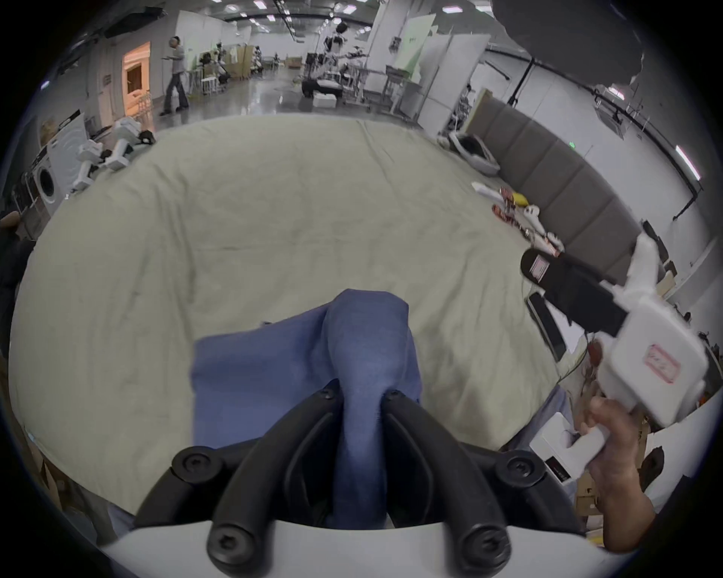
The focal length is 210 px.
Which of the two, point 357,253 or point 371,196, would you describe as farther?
point 371,196

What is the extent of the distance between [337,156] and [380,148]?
0.180 metres

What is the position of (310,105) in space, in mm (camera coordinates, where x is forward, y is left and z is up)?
(2340, 751, 2733)

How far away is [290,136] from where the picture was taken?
48.9 cm

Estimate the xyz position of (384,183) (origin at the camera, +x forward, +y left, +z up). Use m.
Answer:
(0.438, -0.052, 0.238)

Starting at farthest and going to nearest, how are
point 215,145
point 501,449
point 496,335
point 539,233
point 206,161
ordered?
point 539,233 > point 215,145 > point 206,161 > point 496,335 > point 501,449

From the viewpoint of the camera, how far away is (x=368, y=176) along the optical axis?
1.443ft

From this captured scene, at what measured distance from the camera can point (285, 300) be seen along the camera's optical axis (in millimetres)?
240

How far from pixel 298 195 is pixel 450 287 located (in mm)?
302

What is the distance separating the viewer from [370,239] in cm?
32.9

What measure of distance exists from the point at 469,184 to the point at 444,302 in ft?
1.682

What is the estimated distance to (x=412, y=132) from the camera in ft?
2.545

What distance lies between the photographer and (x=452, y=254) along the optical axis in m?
0.367

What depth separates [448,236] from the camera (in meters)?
0.392

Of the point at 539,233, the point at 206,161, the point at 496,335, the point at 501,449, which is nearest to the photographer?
the point at 501,449

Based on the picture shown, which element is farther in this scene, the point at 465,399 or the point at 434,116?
the point at 434,116

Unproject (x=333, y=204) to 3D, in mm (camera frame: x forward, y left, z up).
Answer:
(354, 49, 150)

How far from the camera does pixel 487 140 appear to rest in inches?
29.41

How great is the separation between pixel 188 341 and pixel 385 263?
0.908 ft

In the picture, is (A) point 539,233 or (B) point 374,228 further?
(A) point 539,233

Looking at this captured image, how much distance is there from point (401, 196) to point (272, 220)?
271mm

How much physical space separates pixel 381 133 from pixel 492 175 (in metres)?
0.499

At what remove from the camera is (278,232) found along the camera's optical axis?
0.290 meters
